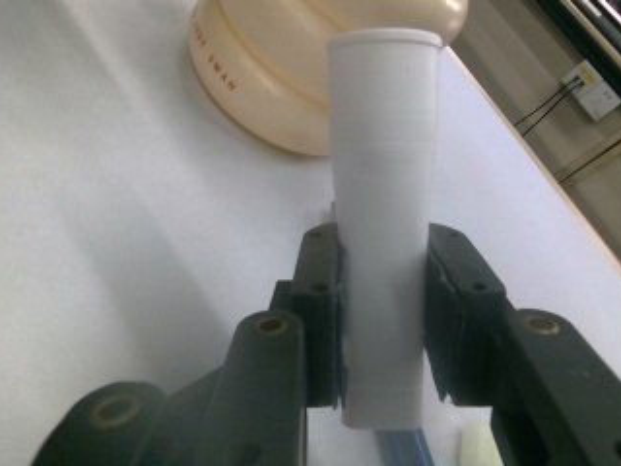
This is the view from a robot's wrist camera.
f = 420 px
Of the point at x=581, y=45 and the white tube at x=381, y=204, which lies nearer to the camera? white tube at x=381, y=204
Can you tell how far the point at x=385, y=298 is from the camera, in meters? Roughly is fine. 0.09
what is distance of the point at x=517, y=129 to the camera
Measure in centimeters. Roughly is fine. 147
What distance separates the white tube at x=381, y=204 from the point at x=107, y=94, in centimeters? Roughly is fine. 13
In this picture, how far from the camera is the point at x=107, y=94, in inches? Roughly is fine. 7
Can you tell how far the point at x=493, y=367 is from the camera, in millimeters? 72
